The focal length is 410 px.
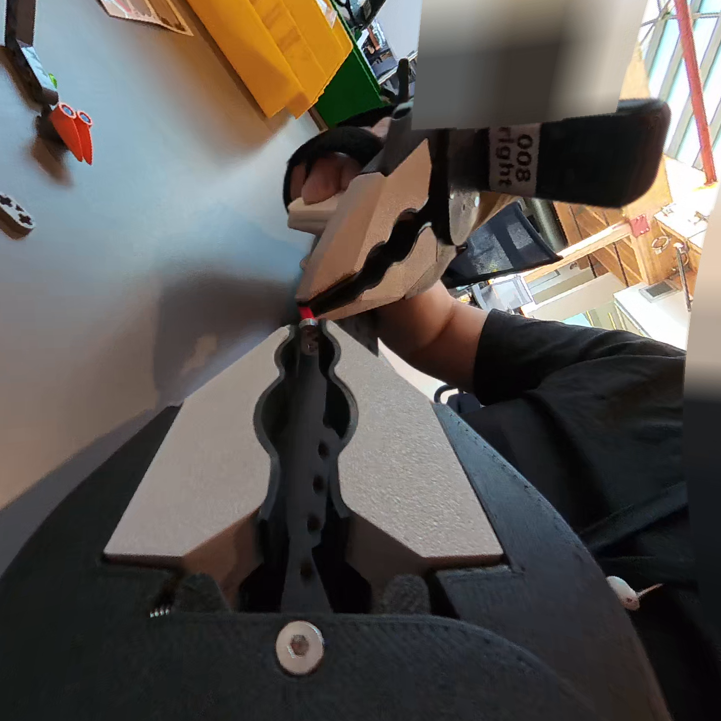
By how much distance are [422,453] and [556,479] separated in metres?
0.29

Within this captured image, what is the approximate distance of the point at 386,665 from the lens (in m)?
0.05

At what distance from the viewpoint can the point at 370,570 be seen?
7.2 centimetres

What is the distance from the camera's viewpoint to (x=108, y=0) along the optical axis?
255 mm

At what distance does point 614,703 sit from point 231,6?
532mm

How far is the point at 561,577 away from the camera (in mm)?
65

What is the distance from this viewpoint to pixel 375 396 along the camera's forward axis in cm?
9.9

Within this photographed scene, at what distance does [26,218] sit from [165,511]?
0.14 m

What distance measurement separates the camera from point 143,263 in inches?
7.40

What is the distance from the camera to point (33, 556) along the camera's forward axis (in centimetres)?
5.8

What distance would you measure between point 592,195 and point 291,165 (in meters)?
0.16

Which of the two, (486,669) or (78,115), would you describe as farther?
(78,115)

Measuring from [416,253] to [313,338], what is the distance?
0.301ft

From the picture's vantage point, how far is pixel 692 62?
17.777 feet

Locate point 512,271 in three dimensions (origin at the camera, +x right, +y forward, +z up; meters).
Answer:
(0.426, 1.240, 0.254)

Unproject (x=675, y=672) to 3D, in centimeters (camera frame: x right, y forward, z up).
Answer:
(16.9, 24.3, -17.1)

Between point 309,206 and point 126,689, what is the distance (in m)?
0.19

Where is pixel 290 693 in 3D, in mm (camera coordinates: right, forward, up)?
(-8, 45, -38)

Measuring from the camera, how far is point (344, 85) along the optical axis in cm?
71.1
